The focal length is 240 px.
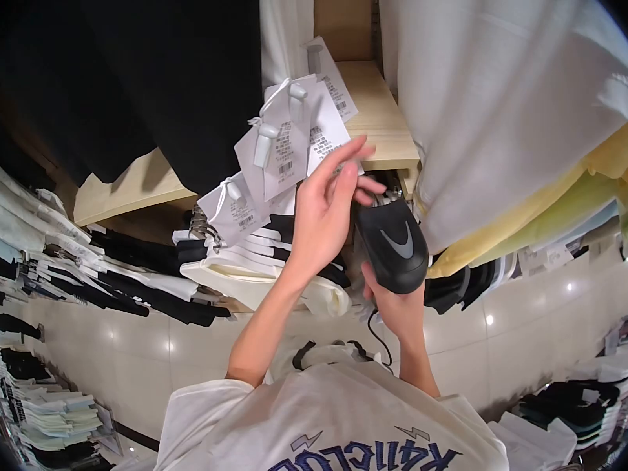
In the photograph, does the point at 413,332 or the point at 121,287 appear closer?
the point at 413,332

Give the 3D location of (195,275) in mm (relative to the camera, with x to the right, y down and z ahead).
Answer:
(-353, 119, 652)

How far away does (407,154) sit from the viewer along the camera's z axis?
31.3 centimetres

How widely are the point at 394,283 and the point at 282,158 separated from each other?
0.185 meters

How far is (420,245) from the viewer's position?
0.238 metres

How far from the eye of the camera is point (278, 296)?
0.279 m

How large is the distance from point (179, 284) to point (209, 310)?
0.948 feet

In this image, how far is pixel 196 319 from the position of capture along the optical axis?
0.933 m

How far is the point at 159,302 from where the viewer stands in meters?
0.727

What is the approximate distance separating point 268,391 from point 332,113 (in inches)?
16.29

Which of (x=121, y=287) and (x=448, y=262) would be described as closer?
(x=448, y=262)

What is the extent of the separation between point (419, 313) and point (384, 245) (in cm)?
11.3

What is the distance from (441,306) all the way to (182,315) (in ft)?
3.301

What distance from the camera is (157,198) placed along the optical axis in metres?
0.329

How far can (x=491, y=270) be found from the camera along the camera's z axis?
600 millimetres

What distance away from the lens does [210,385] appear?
28.1 centimetres

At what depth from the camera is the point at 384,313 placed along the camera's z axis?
274 mm

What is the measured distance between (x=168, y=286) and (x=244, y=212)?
0.639m

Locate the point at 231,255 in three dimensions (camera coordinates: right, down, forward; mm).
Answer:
(-175, 42, 492)

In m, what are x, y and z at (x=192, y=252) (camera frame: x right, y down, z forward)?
(-0.327, 0.044, 0.587)
